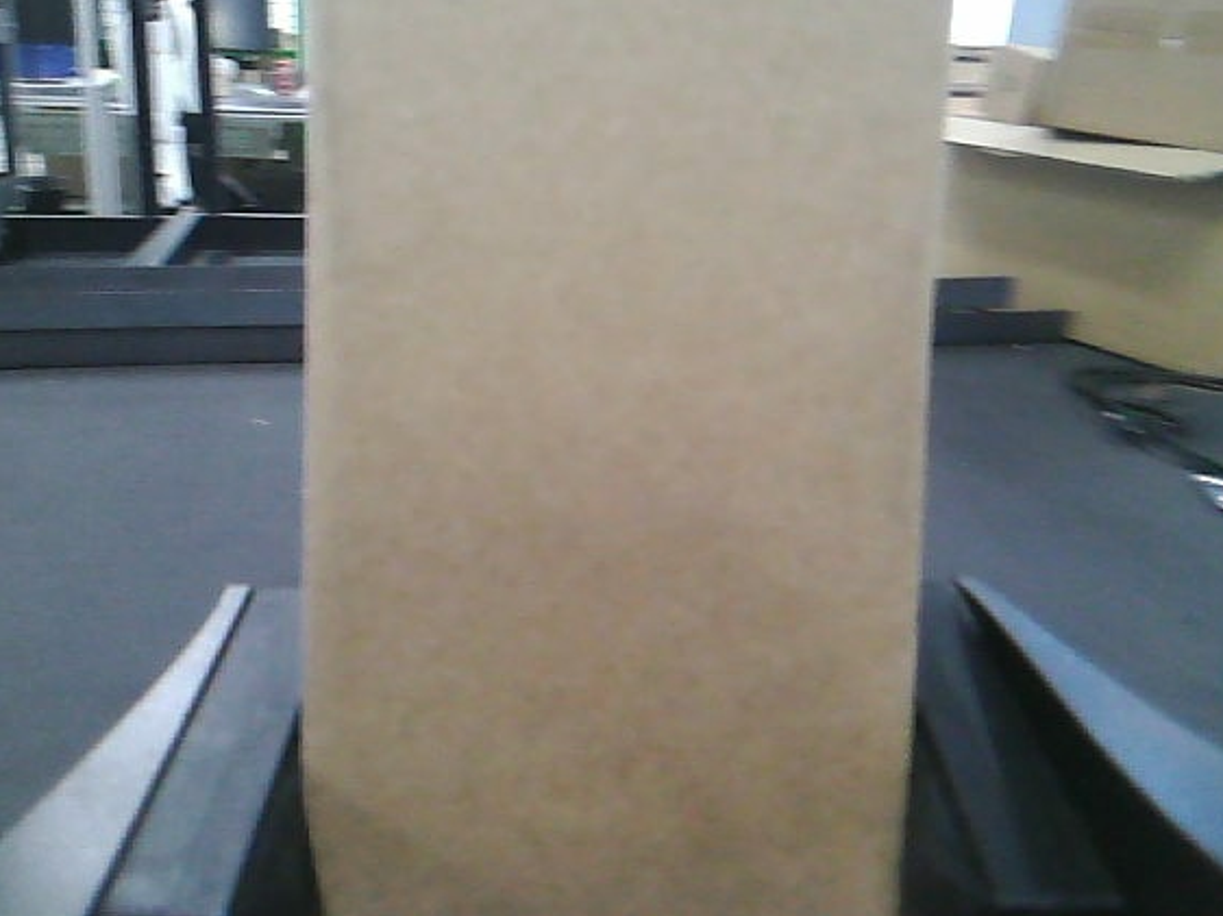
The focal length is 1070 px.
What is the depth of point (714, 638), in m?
0.087
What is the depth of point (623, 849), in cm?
8.9
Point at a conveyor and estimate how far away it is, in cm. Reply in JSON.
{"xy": [90, 486], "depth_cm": 79.9}
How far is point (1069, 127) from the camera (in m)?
1.265
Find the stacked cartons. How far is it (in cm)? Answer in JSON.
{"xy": [1176, 51], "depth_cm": 115.1}
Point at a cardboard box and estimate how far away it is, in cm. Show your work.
Position in the image: (632, 355)
Endpoints: (305, 395), (925, 395)
Apparent span = 925 - 305 = 620 px
Physical span ≈ 4.9 cm
Depth = focal length * physical span / apparent span = 1070 * 4.9 / 620 = 8.5 cm
